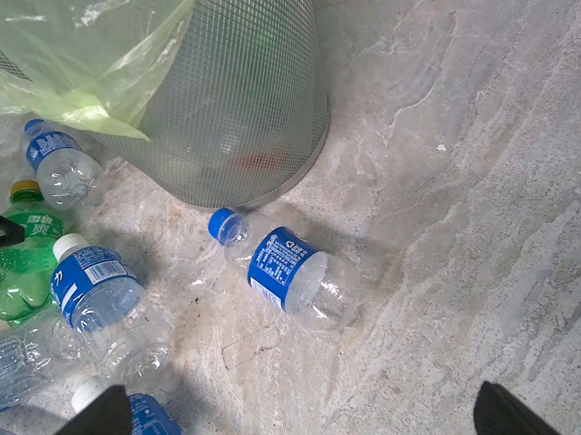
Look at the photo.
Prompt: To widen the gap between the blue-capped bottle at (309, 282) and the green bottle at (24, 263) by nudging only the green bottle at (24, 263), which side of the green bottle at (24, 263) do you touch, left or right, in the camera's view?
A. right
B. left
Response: A

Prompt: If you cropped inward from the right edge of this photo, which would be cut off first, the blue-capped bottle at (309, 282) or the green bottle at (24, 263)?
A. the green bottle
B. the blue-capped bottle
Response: B

